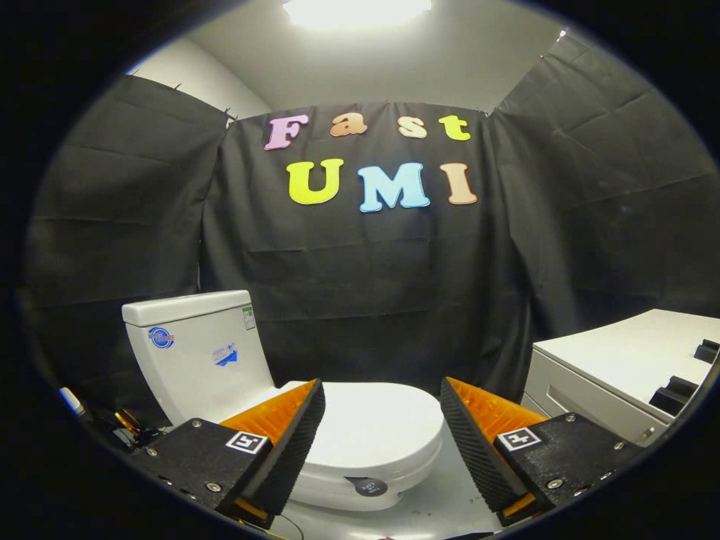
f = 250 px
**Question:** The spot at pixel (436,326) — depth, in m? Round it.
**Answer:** Roughly 1.15 meters

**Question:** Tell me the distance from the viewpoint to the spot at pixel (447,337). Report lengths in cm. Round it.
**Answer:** Roughly 114 centimeters

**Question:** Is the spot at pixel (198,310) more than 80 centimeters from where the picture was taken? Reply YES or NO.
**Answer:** NO

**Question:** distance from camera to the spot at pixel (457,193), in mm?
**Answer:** Roughly 1233 millimeters

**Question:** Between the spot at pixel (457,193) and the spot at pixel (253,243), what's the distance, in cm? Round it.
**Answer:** Roughly 115 centimeters

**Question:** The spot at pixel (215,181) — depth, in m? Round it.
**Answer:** Roughly 1.24 meters

